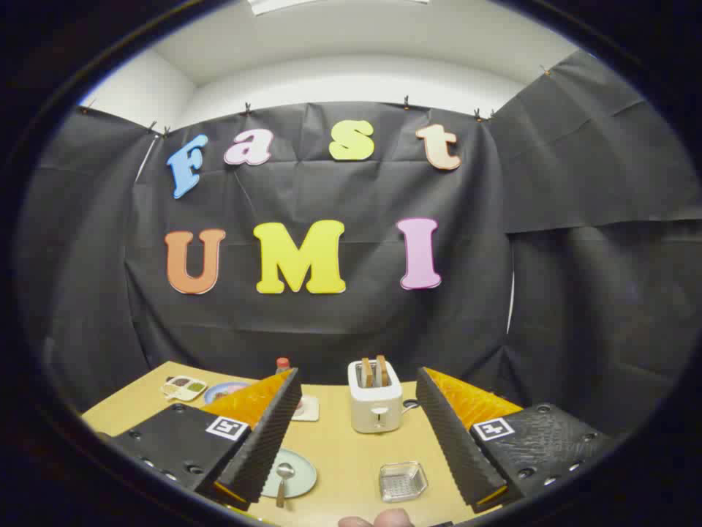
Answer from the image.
**Question:** how far is pixel x=518, y=290 from pixel x=493, y=314 in real life
**Answer:** 16.4cm

**Question:** What's the depth to pixel x=475, y=182?
**Answer:** 90.4cm

**Question:** how far away is pixel x=433, y=303 from the camera in this shot
**Answer:** 90.3cm

**Question:** pixel x=540, y=211 vs pixel x=485, y=127, which is further away
**Answer:** pixel x=485, y=127

**Question:** Can you tell how far pixel x=518, y=290 is from the camera?
**Answer:** 81.3cm

**Question:** Is pixel x=493, y=314 out past 200cm from the camera? Return a boolean.
**Answer:** false

**Question:** depth from camera for pixel x=287, y=364
**Answer:** 53.2cm

